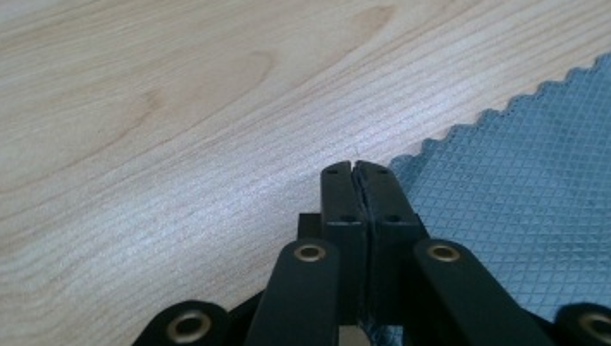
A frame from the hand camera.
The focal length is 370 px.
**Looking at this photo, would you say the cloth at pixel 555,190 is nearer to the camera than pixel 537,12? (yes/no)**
yes

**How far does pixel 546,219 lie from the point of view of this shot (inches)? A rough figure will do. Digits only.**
4

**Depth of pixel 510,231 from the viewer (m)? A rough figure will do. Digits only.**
0.09

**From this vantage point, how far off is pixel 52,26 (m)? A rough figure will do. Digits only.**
0.14

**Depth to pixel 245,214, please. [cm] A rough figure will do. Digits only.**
11

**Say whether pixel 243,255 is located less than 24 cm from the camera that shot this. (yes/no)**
yes

